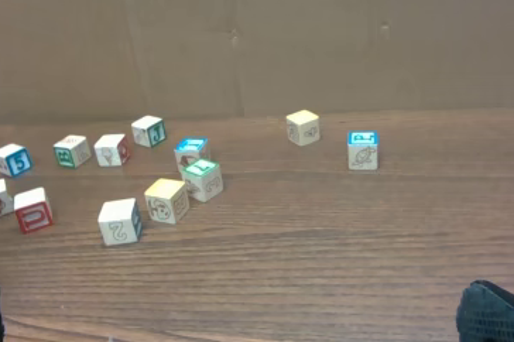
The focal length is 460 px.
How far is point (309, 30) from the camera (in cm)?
58.9
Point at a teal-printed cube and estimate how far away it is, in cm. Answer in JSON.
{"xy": [10, 157], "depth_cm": 57.2}
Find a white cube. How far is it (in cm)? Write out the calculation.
Location: (120, 215)
Edge pixels: (116, 201), (123, 243)
Apparent size = √((123 - 116)² + (243 - 201)²) = 43 px
True size ≈ 3.9 cm
Distance = focal length · true size / apparent size = 460 · 3.9 / 43 = 41.7 cm
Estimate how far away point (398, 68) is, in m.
0.587
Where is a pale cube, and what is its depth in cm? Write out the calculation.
Location: (167, 192)
Edge pixels: (146, 201), (188, 201)
Apparent size = 188 - 146 = 42 px
True size ≈ 4.1 cm
Distance = focal length · true size / apparent size = 460 · 4.1 / 42 = 44.9 cm
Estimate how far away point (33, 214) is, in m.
0.457
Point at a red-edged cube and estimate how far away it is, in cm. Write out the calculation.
Location: (33, 205)
Edge pixels: (27, 192), (39, 228)
Apparent size = √((39 - 27)² + (228 - 192)²) = 38 px
True size ≈ 3.9 cm
Distance = focal length · true size / apparent size = 460 · 3.9 / 38 = 47.2 cm
